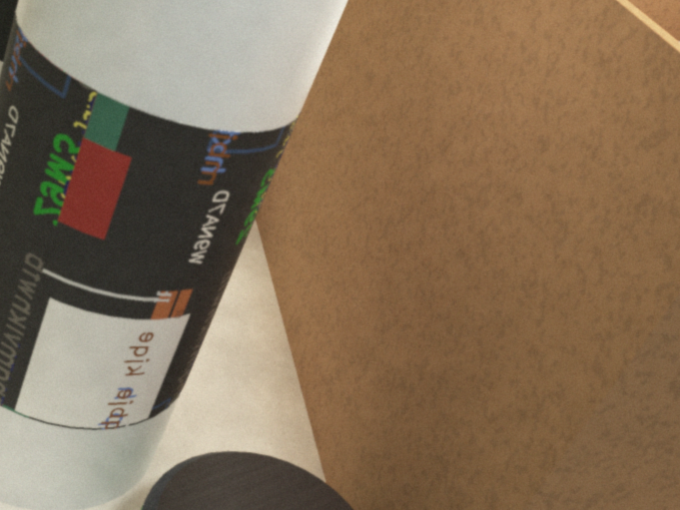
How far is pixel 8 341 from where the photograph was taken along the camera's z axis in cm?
29.4

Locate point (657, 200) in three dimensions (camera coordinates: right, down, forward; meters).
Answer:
(0.082, -0.014, 0.252)

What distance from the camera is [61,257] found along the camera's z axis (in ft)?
0.905

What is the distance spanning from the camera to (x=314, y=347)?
17.22 inches

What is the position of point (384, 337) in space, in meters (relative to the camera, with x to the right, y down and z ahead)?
(0.017, 0.032, 0.376)

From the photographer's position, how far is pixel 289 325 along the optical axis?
471 mm

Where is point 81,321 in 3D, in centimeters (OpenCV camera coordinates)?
(-7.7, 2.0, 28.6)

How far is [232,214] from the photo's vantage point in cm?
28.6

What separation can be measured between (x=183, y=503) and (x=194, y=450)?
73 millimetres

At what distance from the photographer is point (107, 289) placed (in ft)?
0.923

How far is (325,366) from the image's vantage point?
422mm

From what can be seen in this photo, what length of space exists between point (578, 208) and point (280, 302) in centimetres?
23.4

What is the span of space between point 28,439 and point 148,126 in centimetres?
12.0

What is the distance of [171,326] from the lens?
0.301 metres

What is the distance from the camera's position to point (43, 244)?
275mm

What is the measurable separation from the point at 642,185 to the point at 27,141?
0.550 feet
